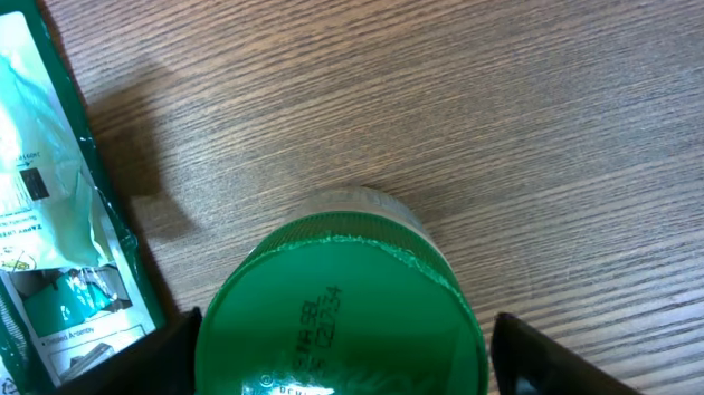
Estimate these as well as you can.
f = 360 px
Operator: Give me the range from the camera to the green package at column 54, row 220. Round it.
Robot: About 13 cm
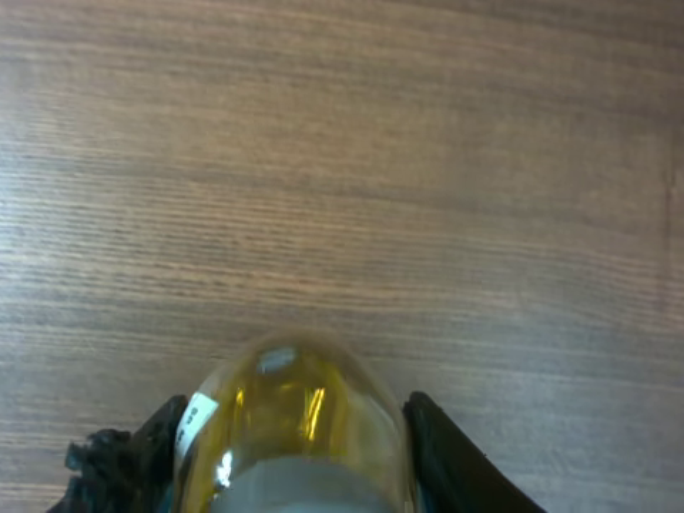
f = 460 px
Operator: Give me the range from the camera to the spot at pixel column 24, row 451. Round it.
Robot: About 18 cm
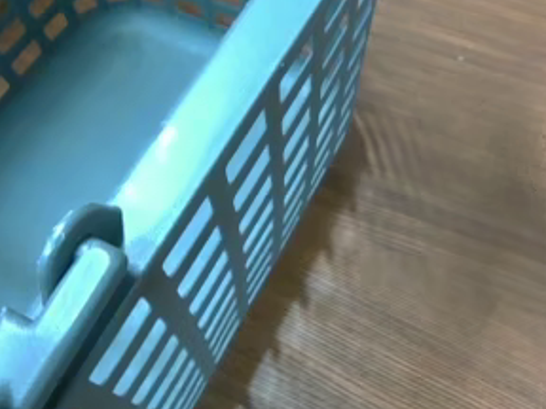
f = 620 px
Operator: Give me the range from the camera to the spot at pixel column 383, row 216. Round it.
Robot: About 42 cm
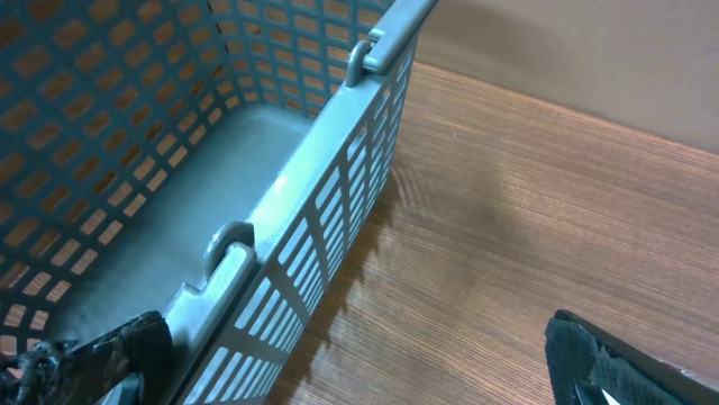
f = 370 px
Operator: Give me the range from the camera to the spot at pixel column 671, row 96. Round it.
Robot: About 42 cm
